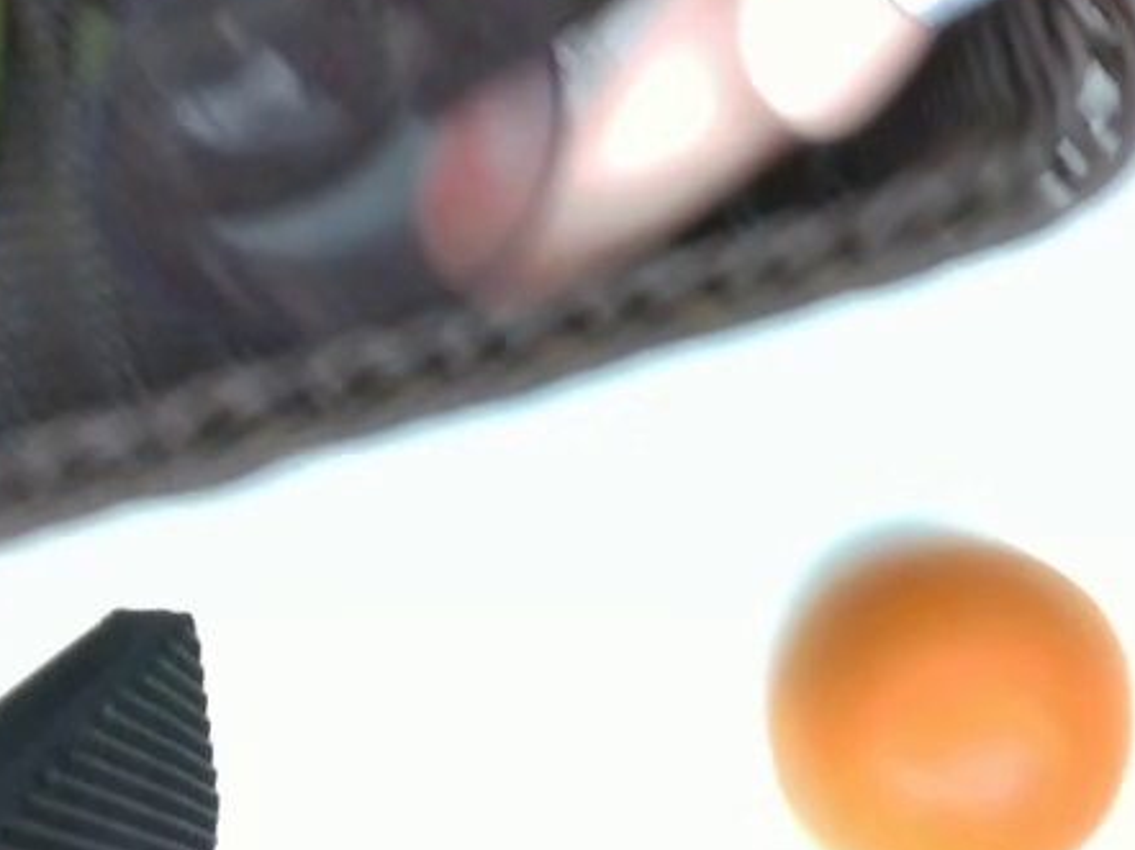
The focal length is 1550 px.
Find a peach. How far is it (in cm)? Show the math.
Location: (951, 692)
Edge pixels: (769, 702), (1128, 702)
Apparent size = 1128 - 769 = 359 px
Actual size: about 6.1 cm
Distance = focal length * actual size / apparent size = 1550 * 6.1 / 359 = 26.3 cm
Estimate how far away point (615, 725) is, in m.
0.29
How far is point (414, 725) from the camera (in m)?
0.29
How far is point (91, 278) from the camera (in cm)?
30.8
